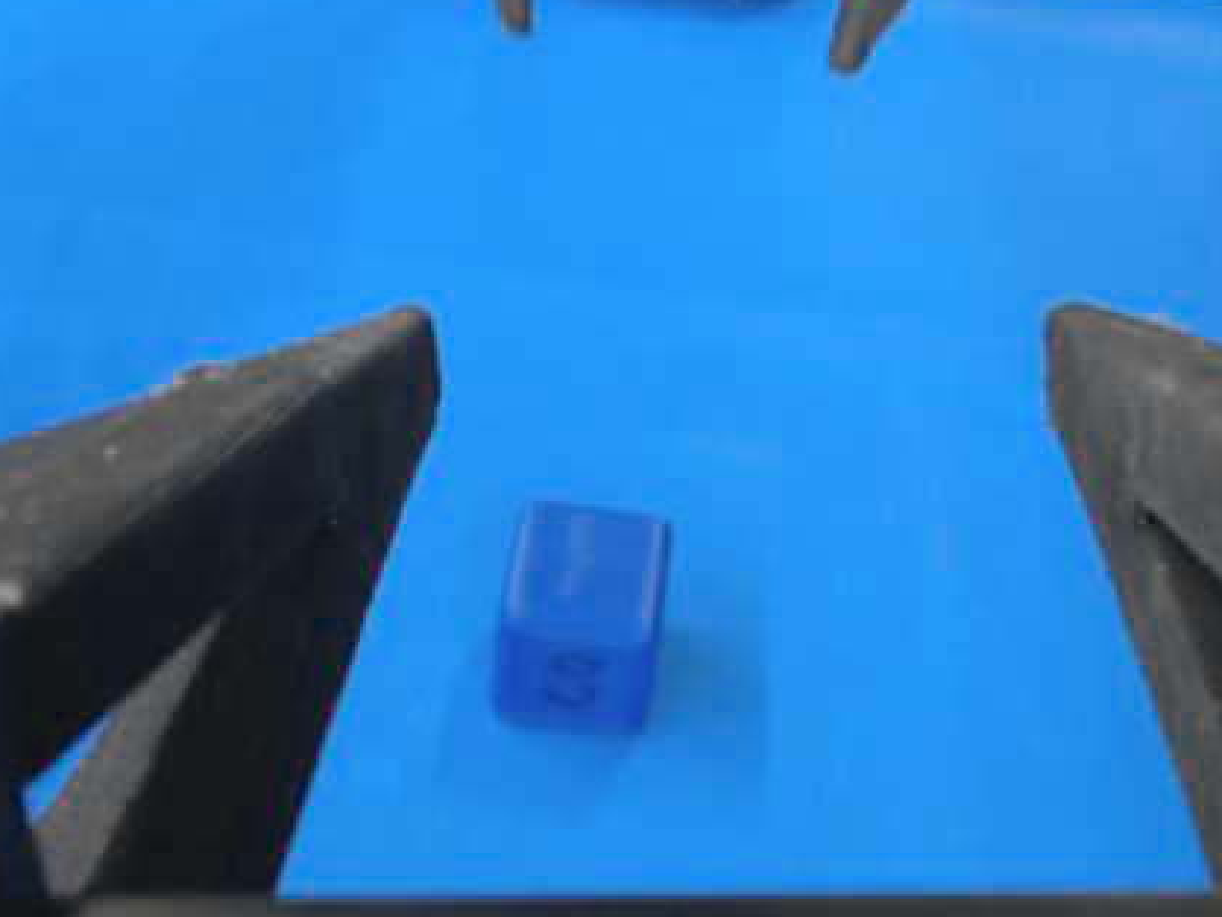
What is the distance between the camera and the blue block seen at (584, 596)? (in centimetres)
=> 43 centimetres, roughly.
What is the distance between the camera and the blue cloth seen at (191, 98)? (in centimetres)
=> 63 centimetres, roughly.
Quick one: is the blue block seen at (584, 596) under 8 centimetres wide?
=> yes
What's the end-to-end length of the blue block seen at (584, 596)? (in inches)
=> Around 2 inches long.
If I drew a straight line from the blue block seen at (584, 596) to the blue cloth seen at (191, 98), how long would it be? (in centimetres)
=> roughly 28 centimetres
